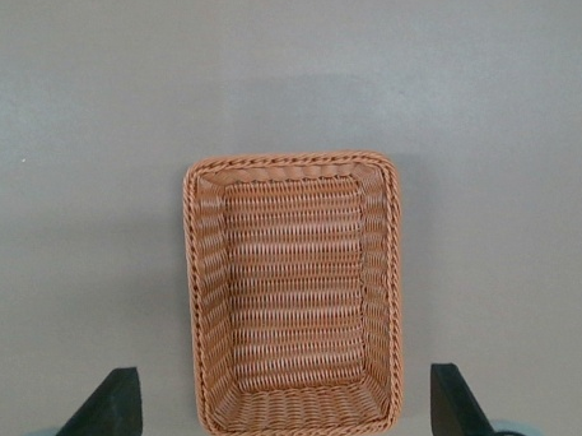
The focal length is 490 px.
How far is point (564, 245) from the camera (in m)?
0.629
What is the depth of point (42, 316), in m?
0.623
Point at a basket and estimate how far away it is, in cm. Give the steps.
Location: (292, 233)
Edge pixels: (191, 300), (398, 291)
Span in the image = sqrt((398 - 191)**2 + (300 - 291)**2) = 207 px
Physical span ~ 24.0 cm
Depth = focal length * physical span / span in the image = 490 * 24.0 / 207 = 56.8 cm
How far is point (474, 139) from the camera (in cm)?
61.3
